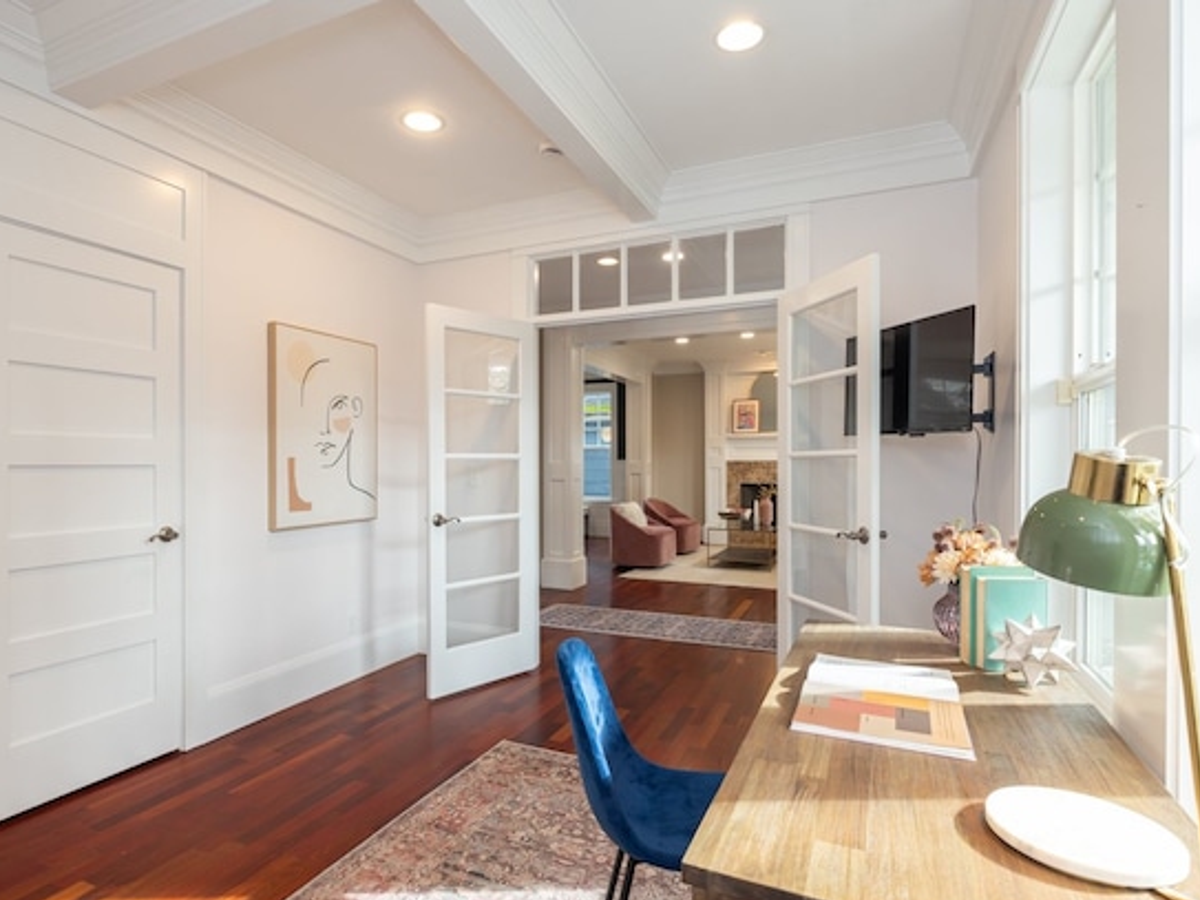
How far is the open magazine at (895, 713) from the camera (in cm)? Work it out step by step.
Edges: (792, 716), (974, 747)
Actual span: about 35.5 cm
Apparent span = sqrt((974 - 792)^2 + (747 - 716)^2) = 185 px
Focal length: about 650 px
Depth = focal length * actual span / apparent span = 650 * 35.5 / 185 = 124.7 cm
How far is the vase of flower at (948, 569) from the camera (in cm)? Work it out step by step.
Edges: (1014, 539), (940, 634)
Actual span: about 30.4 cm
Apparent span = sqrt((1014 - 940)^2 + (634 - 539)^2) = 120 px
Depth = focal length * actual span / apparent span = 650 * 30.4 / 120 = 164.7 cm
